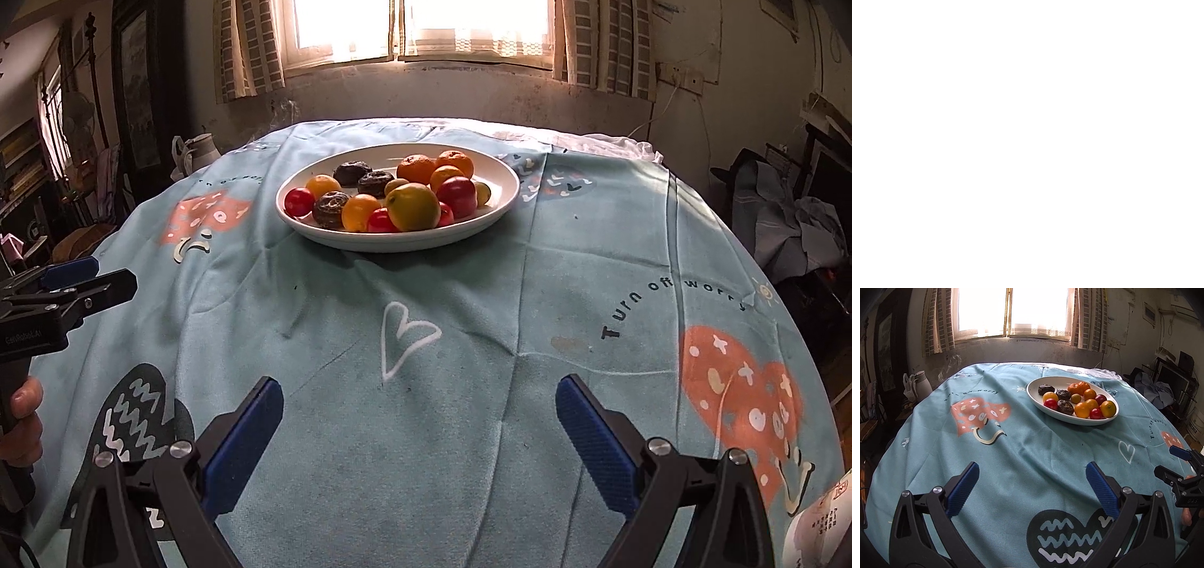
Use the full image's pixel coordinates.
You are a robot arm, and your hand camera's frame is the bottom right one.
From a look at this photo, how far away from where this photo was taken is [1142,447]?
0.719 feet

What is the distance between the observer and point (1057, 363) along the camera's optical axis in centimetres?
110.6

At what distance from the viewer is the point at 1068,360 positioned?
1085mm

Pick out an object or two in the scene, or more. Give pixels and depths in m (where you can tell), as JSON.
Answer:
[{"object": "white jug", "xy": [923, 385], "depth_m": 0.653}, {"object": "white oval plate", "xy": [1034, 395]}]

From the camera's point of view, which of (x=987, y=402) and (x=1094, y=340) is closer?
(x=987, y=402)

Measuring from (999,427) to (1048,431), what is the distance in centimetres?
9.4

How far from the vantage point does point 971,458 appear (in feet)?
0.64

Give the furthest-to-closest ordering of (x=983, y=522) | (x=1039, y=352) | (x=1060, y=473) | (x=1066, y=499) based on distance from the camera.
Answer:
1. (x=1039, y=352)
2. (x=1060, y=473)
3. (x=1066, y=499)
4. (x=983, y=522)

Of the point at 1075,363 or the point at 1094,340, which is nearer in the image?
the point at 1094,340

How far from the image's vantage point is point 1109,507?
0.06m

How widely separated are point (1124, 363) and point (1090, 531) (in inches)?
61.02

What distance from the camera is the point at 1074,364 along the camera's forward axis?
3.644 ft

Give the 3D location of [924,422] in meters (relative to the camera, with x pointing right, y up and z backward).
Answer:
(-0.253, 0.005, -0.234)

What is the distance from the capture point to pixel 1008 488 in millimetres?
162

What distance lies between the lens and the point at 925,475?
0.15m

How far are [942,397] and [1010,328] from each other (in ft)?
2.86

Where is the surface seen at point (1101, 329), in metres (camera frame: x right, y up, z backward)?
(0.569, 0.773, -0.760)

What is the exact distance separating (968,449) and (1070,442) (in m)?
0.18
